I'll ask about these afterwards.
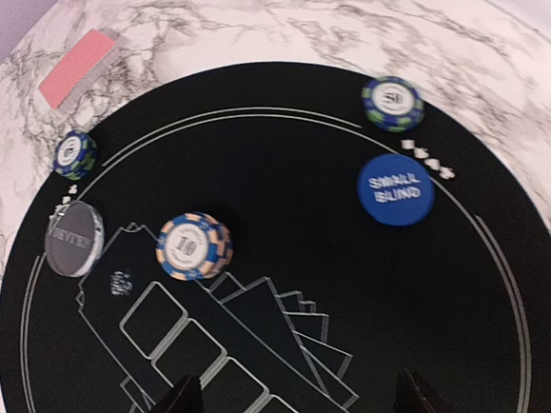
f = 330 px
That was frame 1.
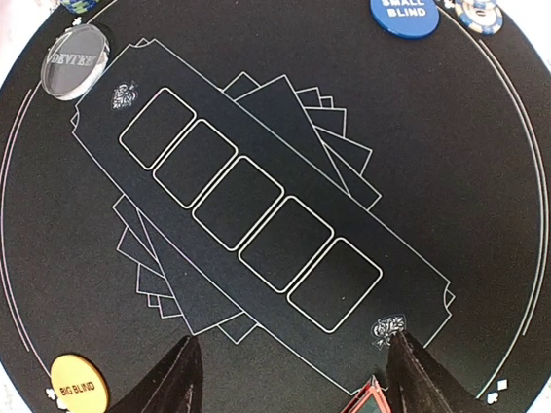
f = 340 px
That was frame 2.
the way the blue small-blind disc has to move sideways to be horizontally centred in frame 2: left.
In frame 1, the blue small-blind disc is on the right.
